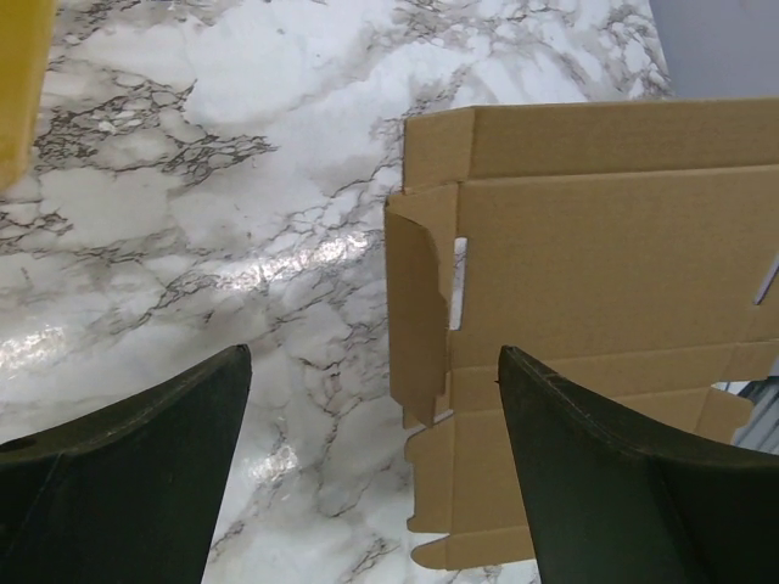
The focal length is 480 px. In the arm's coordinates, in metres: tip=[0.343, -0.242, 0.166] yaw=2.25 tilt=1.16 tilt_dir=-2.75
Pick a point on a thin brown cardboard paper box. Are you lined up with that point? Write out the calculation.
Thin brown cardboard paper box: at (617, 224)
Where the gripper would land if lowered straight down: (242, 374)
Gap right in the image: about 0.078 m
Gap up in the image: about 0.047 m
Image right, in the arm's axes = (cos(yaw), sin(yaw)) = (cos(2.25), sin(2.25)) = (-0.628, 0.778)
Image up, in the arm's axes = (-sin(yaw), cos(yaw)) = (-0.778, -0.628)
Move = gap right * image right + gap up * image up = 0.078 * (-0.628, 0.778) + 0.047 * (-0.778, -0.628) = (-0.086, 0.031) m
New position = tip + move = (0.343, -0.242) + (-0.086, 0.031) = (0.257, -0.211) m
Length of the move = sqrt((-0.086)^2 + 0.031^2) = 0.091 m
Lined up (within 0.02 m)? 0.091 >= 0.02, so no
